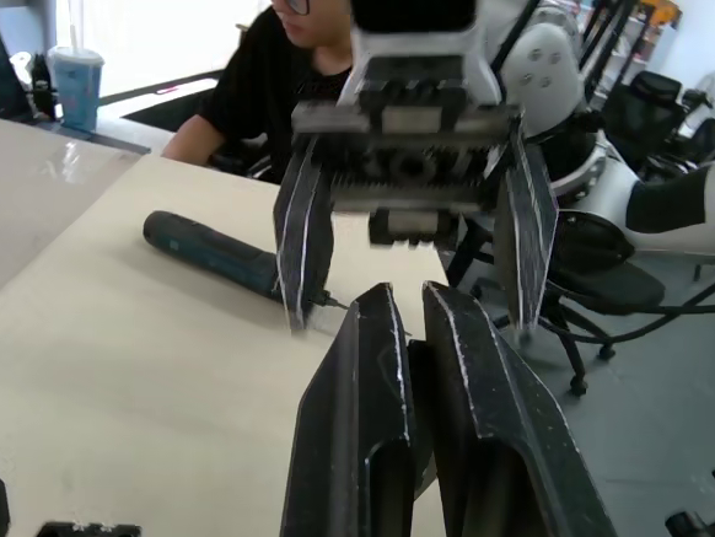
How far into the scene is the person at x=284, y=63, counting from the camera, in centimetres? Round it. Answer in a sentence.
Looking through the camera, the person at x=284, y=63 is about 88 cm away.
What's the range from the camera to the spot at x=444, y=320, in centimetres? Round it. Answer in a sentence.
From the lens, the spot at x=444, y=320 is about 8 cm away.
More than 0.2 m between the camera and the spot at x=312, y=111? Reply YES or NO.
NO.
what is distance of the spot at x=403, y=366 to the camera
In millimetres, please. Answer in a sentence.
From where the picture was taken, the spot at x=403, y=366 is about 67 mm away.
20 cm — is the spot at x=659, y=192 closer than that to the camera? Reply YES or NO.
NO.
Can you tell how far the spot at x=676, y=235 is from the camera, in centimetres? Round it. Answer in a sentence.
The z-distance from the camera to the spot at x=676, y=235 is 29 cm.
